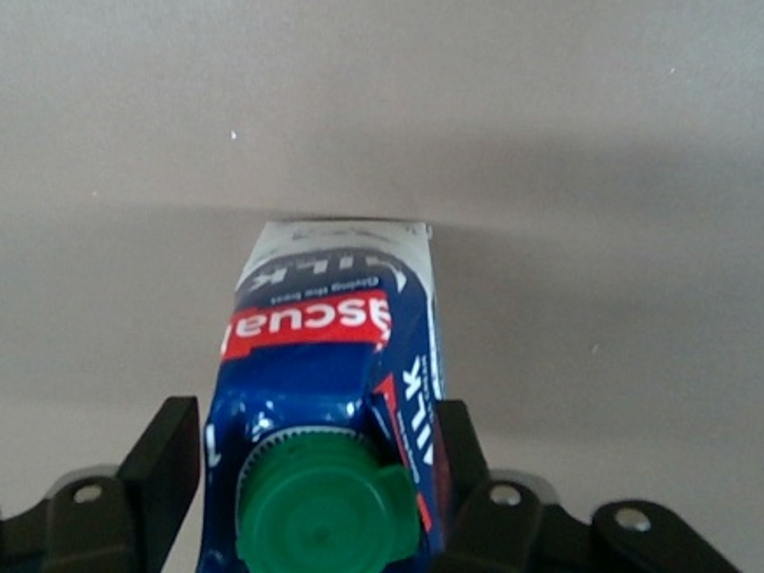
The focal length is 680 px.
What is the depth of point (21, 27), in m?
0.305
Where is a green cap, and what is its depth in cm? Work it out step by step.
Location: (325, 514)
Edges: (239, 518), (417, 518)
Apparent size = 417 − 239 = 178 px
True size ≈ 3.5 cm
Depth = focal length × true size / apparent size = 680 × 3.5 / 178 = 13.4 cm
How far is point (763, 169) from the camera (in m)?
0.311
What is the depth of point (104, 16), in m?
0.304
